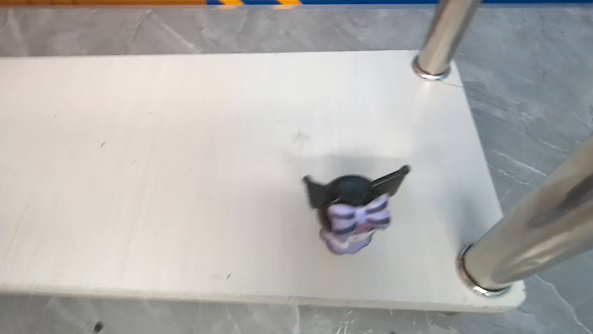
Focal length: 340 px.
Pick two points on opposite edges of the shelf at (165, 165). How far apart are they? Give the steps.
Physical size ≈ 19.8 cm
Edges: (161, 299), (170, 55)
Size in pixels = sqrt((170 - 161)^2 + (299 - 55)^2) = 244 px
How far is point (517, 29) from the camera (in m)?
0.393
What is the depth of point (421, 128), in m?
0.254
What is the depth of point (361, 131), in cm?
25.7
